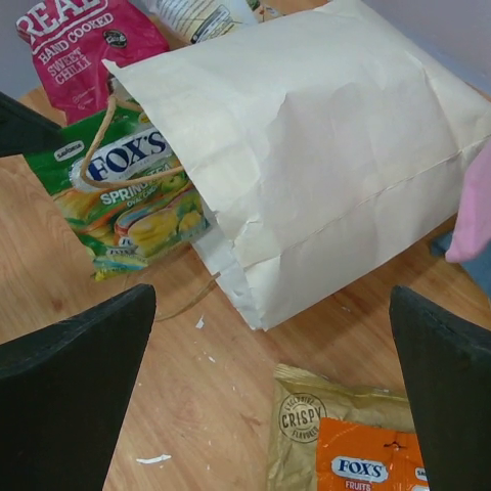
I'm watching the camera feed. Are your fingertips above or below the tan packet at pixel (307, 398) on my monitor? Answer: Above
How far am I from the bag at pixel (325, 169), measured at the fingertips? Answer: Approximately 20.7 cm
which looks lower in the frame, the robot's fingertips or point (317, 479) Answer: Point (317, 479)
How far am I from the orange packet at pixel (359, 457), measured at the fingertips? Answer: Approximately 23.3 cm
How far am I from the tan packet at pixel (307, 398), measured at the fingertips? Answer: Approximately 25.3 cm
